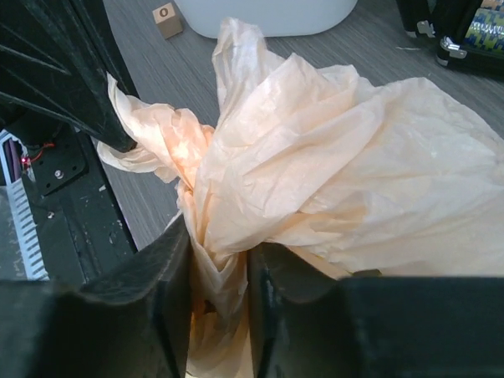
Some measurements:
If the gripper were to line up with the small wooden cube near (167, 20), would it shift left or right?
left
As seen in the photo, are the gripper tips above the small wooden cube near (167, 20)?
no
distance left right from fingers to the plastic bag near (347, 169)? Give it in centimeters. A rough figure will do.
4 centimeters right
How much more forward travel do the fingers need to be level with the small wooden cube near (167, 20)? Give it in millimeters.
399 millimeters
